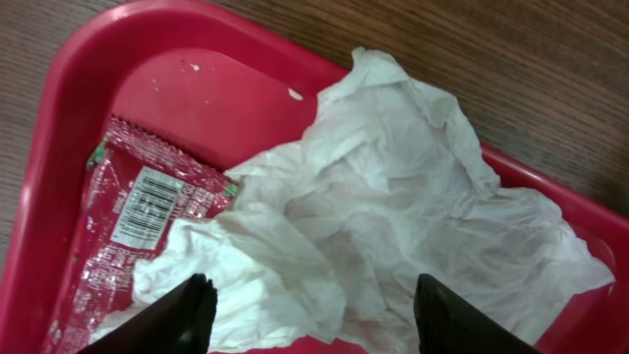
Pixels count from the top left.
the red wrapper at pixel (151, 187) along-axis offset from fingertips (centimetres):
4.3
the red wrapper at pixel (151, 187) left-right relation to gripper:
left
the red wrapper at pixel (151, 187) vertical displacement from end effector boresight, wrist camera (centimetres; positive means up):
1.2
